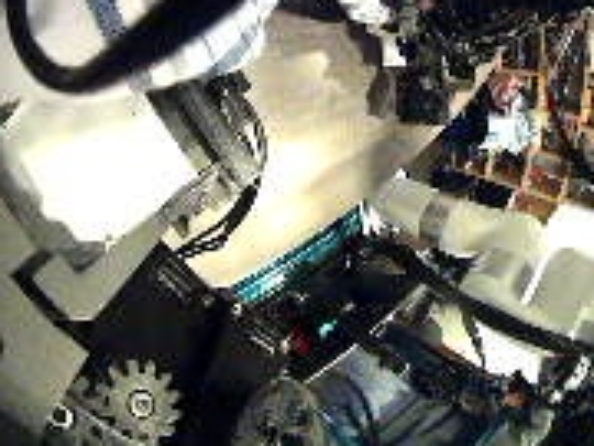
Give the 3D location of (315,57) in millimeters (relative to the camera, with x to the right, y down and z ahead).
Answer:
(19, -152, 200)

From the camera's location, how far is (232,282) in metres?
0.29

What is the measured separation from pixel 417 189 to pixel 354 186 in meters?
0.18

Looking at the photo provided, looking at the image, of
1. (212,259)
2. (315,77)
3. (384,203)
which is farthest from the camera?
(384,203)

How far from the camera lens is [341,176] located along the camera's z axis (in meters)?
0.30

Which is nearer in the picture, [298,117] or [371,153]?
[298,117]

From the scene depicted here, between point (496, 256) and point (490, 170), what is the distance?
7.791 feet

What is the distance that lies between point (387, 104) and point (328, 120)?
105 millimetres

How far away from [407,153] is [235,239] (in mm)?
283

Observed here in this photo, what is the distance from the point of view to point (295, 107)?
21.7cm

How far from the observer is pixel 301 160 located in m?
0.25

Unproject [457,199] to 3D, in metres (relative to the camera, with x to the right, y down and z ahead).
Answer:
(0.269, -0.019, 0.390)

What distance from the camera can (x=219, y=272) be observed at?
0.893 feet

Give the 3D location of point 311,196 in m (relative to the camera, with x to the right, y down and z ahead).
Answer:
(0.017, -0.029, 0.288)

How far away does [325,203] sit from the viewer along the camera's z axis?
307mm

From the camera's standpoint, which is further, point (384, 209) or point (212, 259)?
point (384, 209)

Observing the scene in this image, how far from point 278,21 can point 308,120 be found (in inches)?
3.97

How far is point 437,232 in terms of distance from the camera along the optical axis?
0.40 metres

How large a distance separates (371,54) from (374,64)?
13 mm

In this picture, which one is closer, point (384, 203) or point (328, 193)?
point (328, 193)

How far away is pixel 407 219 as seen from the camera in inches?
17.07

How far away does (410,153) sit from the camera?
0.37 meters

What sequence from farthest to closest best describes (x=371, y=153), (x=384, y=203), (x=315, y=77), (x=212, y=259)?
(x=384, y=203) → (x=371, y=153) → (x=212, y=259) → (x=315, y=77)
